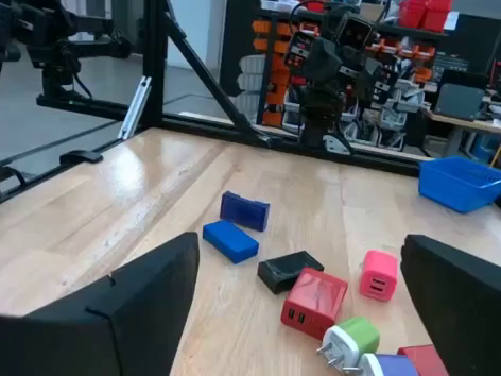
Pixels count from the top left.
Provide the 3D position vector of the red plug adapter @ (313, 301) in the camera's frame, axes x forward, y left, z up, in millimeters.
=> (293, -42, -98)
